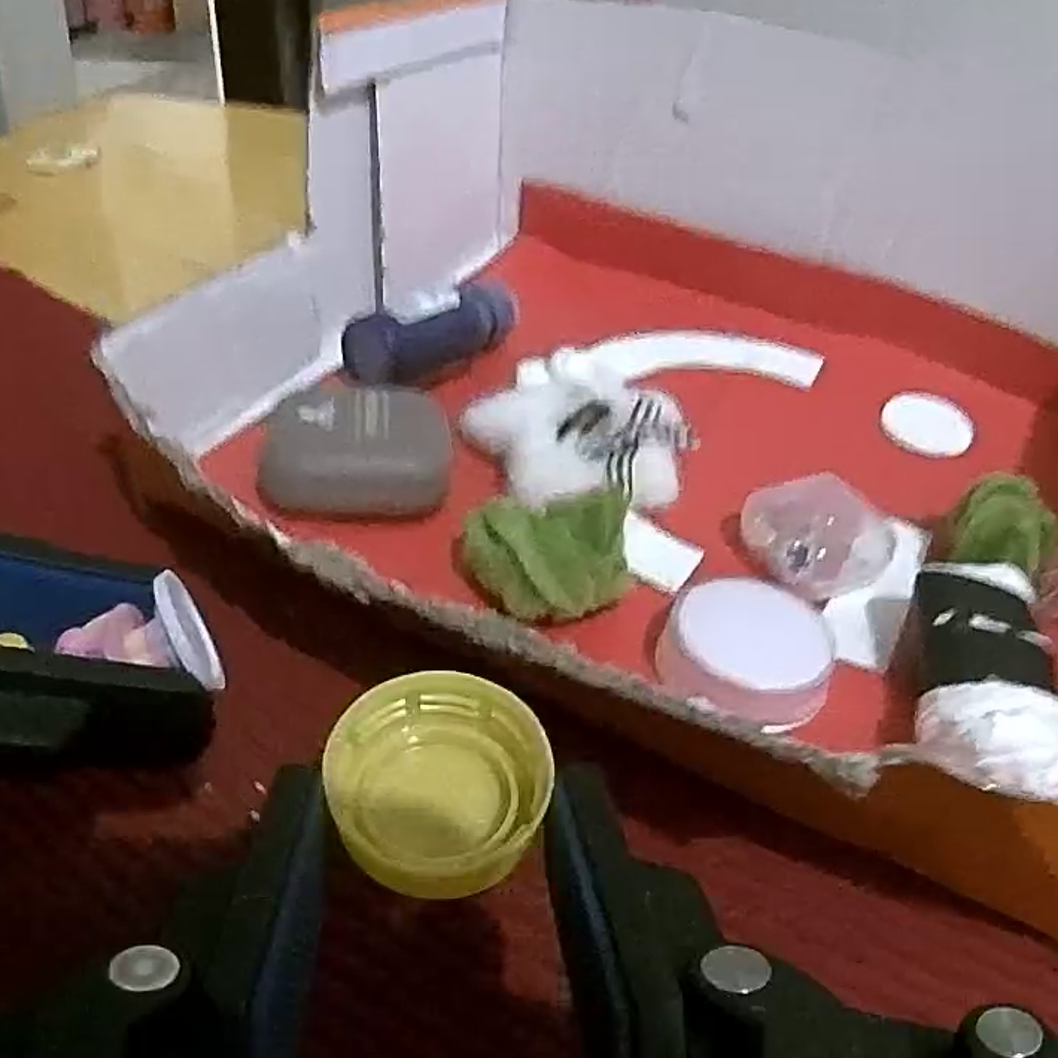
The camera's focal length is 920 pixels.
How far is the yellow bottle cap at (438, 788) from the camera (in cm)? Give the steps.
True size: about 3.2 cm
Endpoints: (438, 671), (438, 900)
Size in pixels = 900 - 671 = 229 px
Distance from the camera = focal length * true size / size in pixels = 920 * 3.2 / 229 = 12.9 cm
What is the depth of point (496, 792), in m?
0.125
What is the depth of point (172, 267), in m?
0.381
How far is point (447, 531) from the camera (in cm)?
23.5
